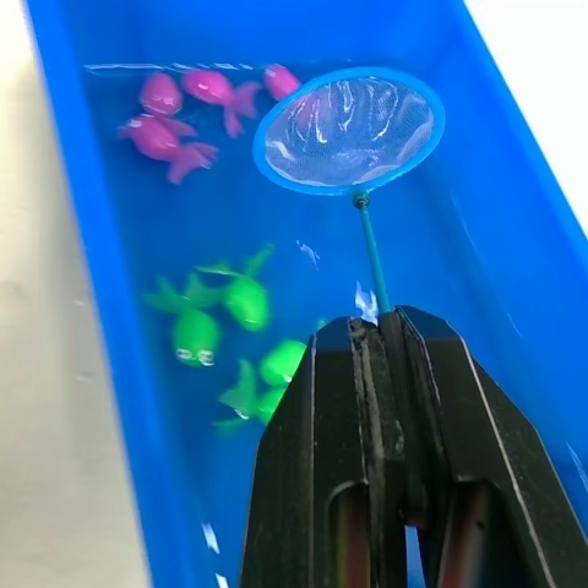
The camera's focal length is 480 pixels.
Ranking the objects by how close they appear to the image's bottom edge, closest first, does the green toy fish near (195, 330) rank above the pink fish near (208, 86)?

Yes

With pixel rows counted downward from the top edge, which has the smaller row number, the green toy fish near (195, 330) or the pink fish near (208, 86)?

The pink fish

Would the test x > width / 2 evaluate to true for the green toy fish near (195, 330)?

No

